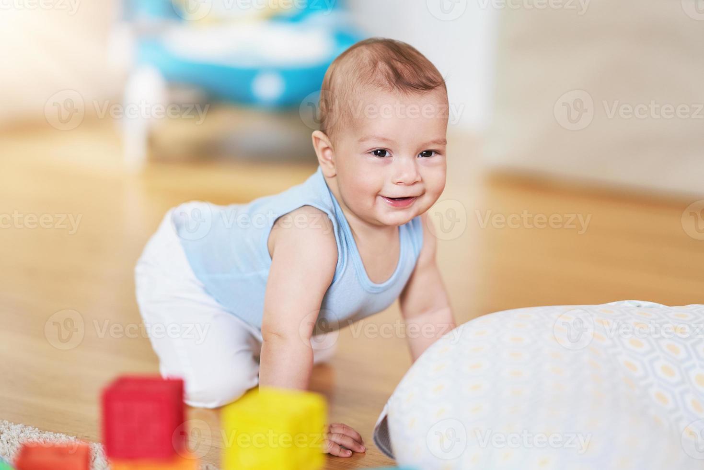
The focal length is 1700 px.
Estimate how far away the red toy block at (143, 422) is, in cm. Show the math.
Edges: (100, 415), (185, 415)
Actual size ≈ 6.3 cm
Apparent size = 185 − 100 = 85 px
Depth = focal length × actual size ÷ apparent size = 1700 × 6.3 ÷ 85 = 126.0 cm
